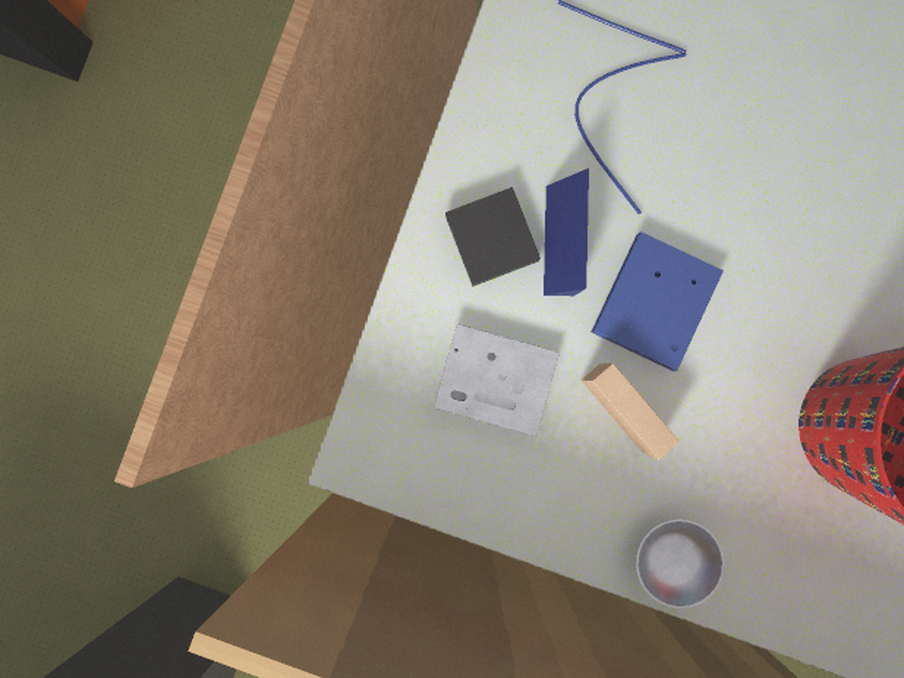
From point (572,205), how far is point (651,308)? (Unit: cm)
17.9 centimeters

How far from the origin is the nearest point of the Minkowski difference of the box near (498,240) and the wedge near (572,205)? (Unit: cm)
0.9 centimeters

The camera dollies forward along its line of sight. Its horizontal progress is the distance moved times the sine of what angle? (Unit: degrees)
3°

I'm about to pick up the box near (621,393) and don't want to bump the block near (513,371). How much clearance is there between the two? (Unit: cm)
4.3 centimeters

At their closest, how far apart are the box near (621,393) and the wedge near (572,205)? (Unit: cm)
10.2 centimeters

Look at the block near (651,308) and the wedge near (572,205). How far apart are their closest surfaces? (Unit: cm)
4.3 centimeters

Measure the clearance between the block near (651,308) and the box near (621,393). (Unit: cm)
3.5 centimeters

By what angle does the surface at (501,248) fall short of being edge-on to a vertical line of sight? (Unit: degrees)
90°

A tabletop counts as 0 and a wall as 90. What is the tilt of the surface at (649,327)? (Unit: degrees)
0°

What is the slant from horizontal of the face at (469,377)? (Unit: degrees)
0°

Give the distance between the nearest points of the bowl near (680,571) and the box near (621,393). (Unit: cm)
9.1 centimeters

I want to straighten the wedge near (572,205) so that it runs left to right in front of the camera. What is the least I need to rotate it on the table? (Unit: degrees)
88°

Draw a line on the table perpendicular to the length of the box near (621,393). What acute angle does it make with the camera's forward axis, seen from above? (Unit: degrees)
50°

